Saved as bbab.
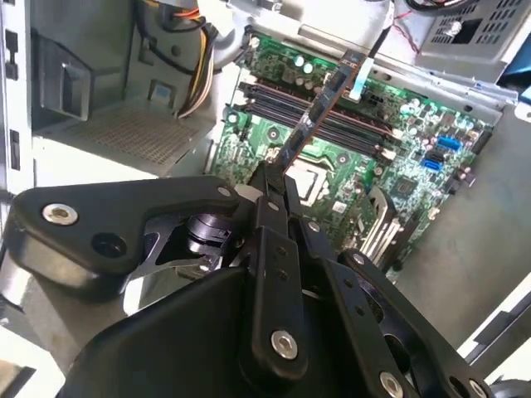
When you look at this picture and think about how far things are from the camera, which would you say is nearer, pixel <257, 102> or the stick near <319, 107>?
Between pixel <257, 102> and the stick near <319, 107>, the one that comes first in depth is the stick near <319, 107>.
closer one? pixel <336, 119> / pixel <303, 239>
Between pixel <336, 119> and pixel <303, 239>, the one closer to the camera is pixel <303, 239>.
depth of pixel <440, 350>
The depth of pixel <440, 350> is 87 millimetres.
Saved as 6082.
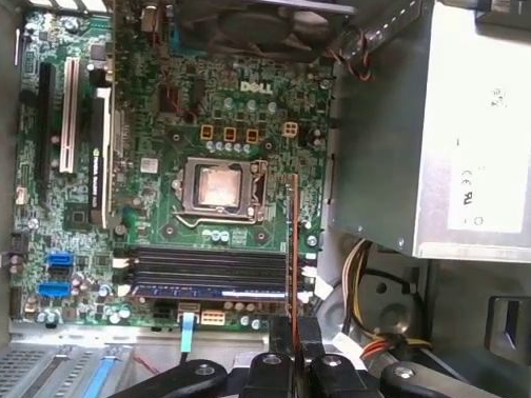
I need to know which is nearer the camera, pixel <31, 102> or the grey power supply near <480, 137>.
In the comparison between pixel <31, 102> and the grey power supply near <480, 137>, the closer to the camera is the grey power supply near <480, 137>.
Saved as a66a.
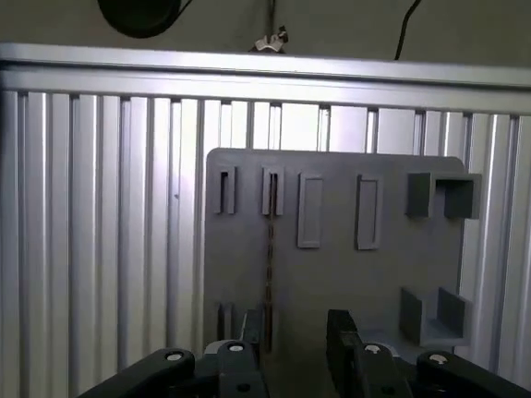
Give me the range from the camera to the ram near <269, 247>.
The photo places the ram near <269, 247> at a depth of 285 millimetres.
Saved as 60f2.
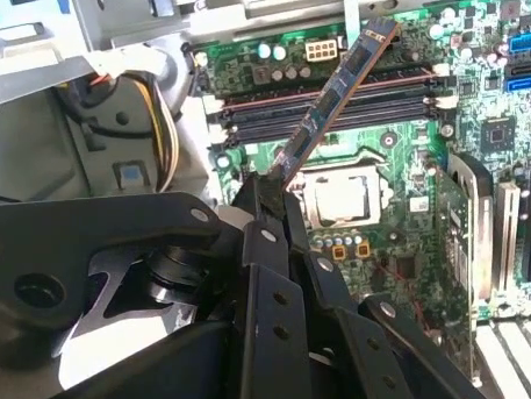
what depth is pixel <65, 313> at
The distance between the lens and pixel <65, 313> is 66 millimetres.
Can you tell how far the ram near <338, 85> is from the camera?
The depth at the ram near <338, 85> is 159 millimetres.
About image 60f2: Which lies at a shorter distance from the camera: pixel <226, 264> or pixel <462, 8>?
Of pixel <462, 8> and pixel <226, 264>, the one nearer the lens is pixel <226, 264>.
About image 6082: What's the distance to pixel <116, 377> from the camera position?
From the look of it, pixel <116, 377> is 293 millimetres from the camera.
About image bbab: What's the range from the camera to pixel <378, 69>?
The depth at pixel <378, 69> is 305 millimetres.
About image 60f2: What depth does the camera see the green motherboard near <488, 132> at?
The green motherboard near <488, 132> sits 317 millimetres from the camera.
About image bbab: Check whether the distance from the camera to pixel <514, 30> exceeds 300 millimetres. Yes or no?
No.
